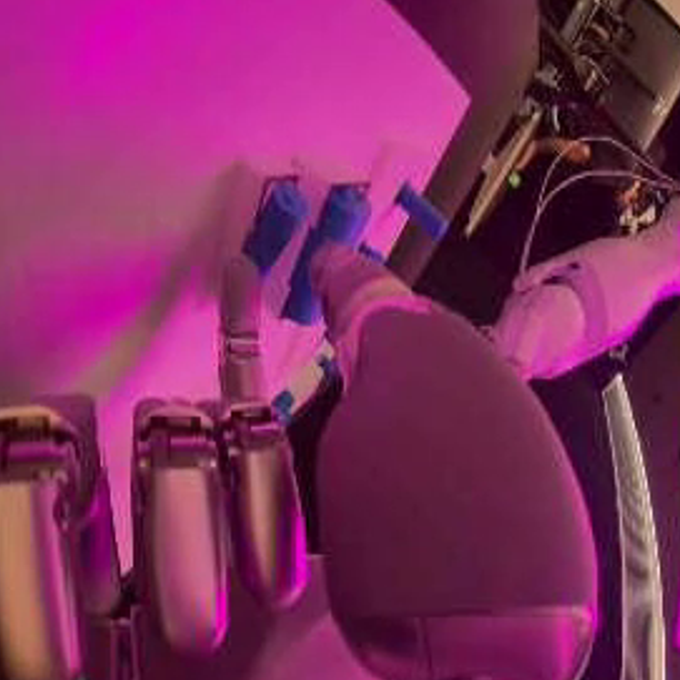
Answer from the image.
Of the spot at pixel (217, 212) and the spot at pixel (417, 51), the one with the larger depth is the spot at pixel (417, 51).
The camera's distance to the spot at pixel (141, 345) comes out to 12.1 centimetres.
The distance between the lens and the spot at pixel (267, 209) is 11.8 centimetres.
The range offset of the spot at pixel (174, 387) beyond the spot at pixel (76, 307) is 7.4 centimetres.
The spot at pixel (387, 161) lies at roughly 21.7 centimetres from the camera.
